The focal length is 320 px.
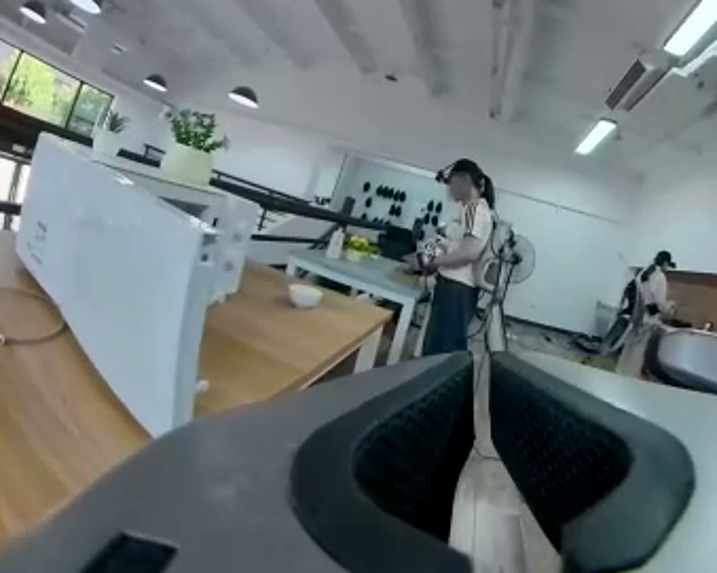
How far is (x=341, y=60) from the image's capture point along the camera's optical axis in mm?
4930

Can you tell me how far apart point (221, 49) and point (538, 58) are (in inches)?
234.92

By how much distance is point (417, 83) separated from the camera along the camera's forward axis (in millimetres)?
4864

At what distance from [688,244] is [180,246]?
457.7 centimetres

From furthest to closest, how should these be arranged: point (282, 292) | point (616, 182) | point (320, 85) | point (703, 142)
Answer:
1. point (320, 85)
2. point (616, 182)
3. point (703, 142)
4. point (282, 292)

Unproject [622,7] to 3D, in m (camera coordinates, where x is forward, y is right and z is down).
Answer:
(1.379, 2.095, -2.314)

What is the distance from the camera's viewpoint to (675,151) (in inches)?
105.78

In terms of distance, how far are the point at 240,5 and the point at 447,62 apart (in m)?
3.180

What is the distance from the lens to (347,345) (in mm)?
820

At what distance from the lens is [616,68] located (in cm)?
214.6

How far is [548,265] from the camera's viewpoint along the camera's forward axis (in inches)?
181.56

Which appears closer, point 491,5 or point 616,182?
point 491,5

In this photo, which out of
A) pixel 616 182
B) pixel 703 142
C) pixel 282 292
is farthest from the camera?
pixel 616 182

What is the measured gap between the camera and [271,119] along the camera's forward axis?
5.931 metres

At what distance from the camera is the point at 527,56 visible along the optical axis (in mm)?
2697

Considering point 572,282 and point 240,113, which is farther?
point 240,113

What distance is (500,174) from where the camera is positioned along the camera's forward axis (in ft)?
15.378

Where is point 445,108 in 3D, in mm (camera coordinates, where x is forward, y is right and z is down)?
(4823, 1359, -3041)

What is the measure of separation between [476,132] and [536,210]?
1713 millimetres

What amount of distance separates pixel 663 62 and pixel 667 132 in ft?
6.598

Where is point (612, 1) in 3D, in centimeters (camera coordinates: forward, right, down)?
(138.7, 198.2, -235.4)

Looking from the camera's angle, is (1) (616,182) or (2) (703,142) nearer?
(2) (703,142)

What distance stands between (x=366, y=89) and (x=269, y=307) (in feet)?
18.244
